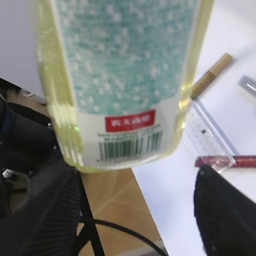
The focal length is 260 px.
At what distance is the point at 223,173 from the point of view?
30.5cm

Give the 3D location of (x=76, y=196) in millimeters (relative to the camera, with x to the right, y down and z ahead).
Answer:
(-21, 28, 110)

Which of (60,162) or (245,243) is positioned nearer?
(245,243)

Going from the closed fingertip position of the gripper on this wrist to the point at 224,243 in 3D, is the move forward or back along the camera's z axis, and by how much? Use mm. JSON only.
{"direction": "back", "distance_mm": 36}

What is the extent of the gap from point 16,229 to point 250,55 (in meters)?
0.353

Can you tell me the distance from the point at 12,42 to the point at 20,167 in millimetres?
810

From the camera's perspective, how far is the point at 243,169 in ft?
0.954

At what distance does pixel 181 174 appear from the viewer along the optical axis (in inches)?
13.56

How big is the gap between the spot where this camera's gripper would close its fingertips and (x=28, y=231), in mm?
58

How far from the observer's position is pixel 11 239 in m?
0.069

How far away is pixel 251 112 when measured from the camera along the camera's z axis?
1.016 ft

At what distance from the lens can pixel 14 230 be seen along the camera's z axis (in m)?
0.073

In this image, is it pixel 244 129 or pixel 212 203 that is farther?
pixel 244 129

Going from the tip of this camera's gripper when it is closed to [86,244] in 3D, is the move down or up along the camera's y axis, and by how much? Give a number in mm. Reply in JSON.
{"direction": "down", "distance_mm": 183}

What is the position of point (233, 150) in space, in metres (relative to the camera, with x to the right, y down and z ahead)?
(0.125, 0.027, 0.307)

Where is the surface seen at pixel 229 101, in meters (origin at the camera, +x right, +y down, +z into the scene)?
(0.133, -0.034, 0.337)

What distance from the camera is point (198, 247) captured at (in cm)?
29.4

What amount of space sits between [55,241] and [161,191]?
28.1 cm

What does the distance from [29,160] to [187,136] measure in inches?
12.61

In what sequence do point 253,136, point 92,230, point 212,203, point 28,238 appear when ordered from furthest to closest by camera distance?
point 92,230, point 253,136, point 212,203, point 28,238

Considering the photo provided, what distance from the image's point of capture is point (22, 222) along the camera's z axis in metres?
0.077

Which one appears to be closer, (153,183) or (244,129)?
(244,129)

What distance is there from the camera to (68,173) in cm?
11.0

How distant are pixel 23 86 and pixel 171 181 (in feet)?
3.749

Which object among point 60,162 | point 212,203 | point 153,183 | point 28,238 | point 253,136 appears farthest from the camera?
point 60,162

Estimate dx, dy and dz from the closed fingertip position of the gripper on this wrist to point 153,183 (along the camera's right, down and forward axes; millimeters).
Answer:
(32, 58, 249)

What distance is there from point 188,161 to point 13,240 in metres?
0.297
